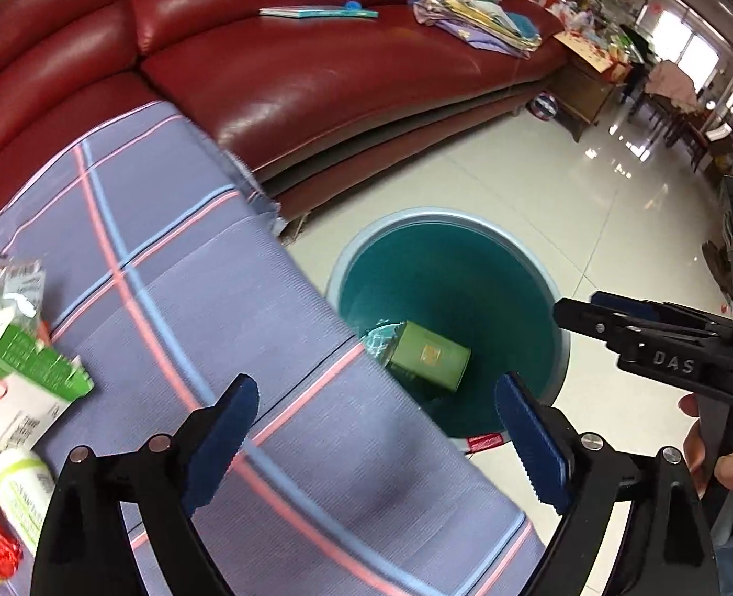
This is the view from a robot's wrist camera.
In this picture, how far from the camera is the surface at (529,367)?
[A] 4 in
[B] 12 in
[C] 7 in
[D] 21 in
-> B
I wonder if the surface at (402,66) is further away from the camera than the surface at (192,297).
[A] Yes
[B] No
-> A
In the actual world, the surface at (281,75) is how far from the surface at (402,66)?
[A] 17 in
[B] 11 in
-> B
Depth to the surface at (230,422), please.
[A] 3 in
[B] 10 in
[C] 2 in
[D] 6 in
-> A
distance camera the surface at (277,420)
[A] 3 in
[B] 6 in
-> B
